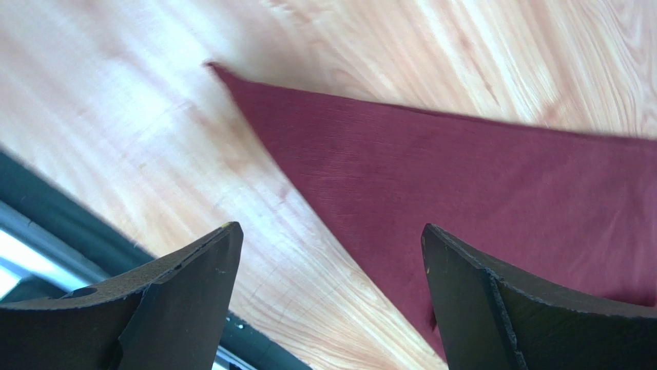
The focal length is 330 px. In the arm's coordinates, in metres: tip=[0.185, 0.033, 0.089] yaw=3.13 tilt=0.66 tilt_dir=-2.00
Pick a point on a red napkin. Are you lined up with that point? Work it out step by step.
Red napkin: pixel (541, 193)
Spot straight below the gripper: (298, 186)
Offset right in the picture ≈ 0.217 m
Offset up in the picture ≈ -0.025 m
Picture right, in the arm's axes = (cos(yaw), sin(yaw)) = (cos(3.13), sin(3.13)) = (-1.000, 0.012)
Picture up, in the arm's axes = (-sin(yaw), cos(yaw)) = (-0.012, -1.000)
Move = offset right × picture right + offset up × picture up = 0.217 × (-1.000, 0.012) + (-0.025) × (-0.012, -1.000) = (-0.217, 0.028) m
Target = tip + move = (0.185, 0.033) + (-0.217, 0.028) = (-0.032, 0.061) m
Length of the move = √((-0.217)² + 0.028²) = 0.219 m
Lined up (within 0.02 m)? 0.219 ≥ 0.02, so no
